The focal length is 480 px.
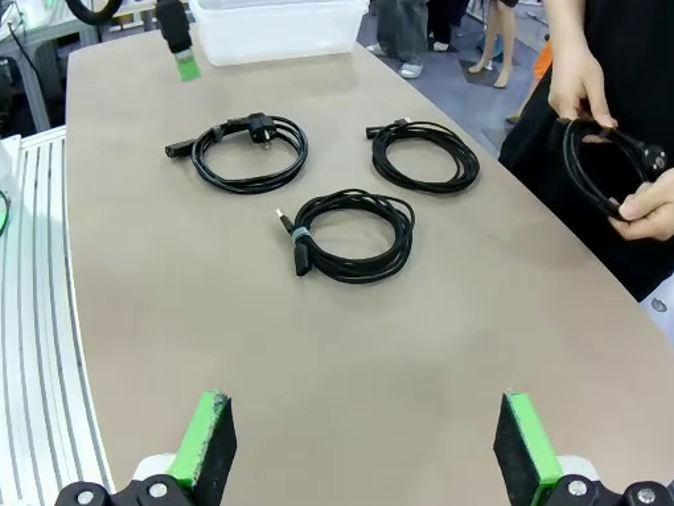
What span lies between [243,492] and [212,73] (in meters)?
0.726

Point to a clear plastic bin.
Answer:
(278, 19)

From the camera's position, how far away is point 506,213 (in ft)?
1.977

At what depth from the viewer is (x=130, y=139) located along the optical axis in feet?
2.179

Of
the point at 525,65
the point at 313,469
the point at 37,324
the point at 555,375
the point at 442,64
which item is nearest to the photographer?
the point at 313,469

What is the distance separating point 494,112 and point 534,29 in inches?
81.28

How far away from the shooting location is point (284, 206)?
22.69 inches

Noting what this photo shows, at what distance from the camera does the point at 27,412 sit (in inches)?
19.70

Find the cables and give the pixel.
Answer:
(350,231)

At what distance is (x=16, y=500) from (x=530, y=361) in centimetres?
60.3

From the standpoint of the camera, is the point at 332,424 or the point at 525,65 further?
the point at 525,65

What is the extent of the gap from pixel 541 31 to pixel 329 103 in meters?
4.240

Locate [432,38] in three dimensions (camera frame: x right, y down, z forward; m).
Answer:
(0.701, -1.608, 3.293)

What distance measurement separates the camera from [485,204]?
61.1 centimetres

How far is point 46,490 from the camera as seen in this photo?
438 mm

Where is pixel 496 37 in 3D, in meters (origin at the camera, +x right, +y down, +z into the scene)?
(1.060, -1.471, 2.896)

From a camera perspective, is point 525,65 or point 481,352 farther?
point 525,65

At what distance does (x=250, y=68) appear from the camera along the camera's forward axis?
0.841 m

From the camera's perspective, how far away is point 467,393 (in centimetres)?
41.7
